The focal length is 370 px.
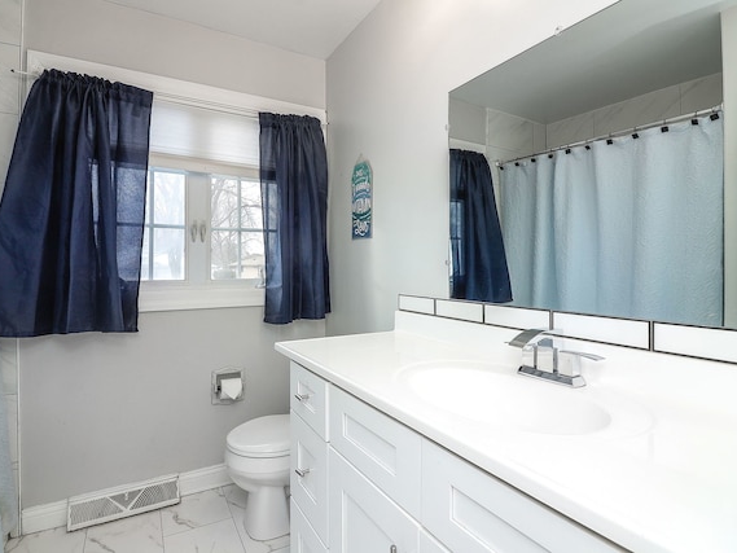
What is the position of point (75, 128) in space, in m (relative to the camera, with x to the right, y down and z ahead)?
(-1.26, -0.63, 1.55)

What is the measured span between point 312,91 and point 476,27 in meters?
1.21

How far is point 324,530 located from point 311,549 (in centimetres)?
15

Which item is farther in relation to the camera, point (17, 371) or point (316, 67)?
point (316, 67)

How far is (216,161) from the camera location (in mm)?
1922

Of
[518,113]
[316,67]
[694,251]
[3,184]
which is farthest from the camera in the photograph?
[316,67]

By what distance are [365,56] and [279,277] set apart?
1.19m

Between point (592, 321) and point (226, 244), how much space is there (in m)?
1.71

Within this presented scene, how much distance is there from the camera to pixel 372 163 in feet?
5.90

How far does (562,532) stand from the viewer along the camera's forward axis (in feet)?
1.46

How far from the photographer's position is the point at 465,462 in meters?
0.57

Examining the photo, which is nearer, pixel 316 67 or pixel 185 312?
pixel 185 312

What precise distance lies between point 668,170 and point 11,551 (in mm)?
2579

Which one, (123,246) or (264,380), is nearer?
(123,246)

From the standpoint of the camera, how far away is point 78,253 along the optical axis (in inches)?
59.6

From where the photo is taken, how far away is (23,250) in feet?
4.73

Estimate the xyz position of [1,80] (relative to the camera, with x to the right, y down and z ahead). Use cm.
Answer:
(-154, -82, 150)

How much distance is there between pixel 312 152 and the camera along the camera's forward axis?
207 cm

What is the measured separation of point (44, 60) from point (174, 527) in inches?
83.3

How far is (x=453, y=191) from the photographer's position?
1359 mm

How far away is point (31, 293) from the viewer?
4.74ft

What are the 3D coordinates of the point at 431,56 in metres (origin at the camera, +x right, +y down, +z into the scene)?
(0.24, -0.84, 1.44)

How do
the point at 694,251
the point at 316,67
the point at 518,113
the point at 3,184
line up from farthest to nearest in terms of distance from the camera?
the point at 316,67
the point at 3,184
the point at 518,113
the point at 694,251
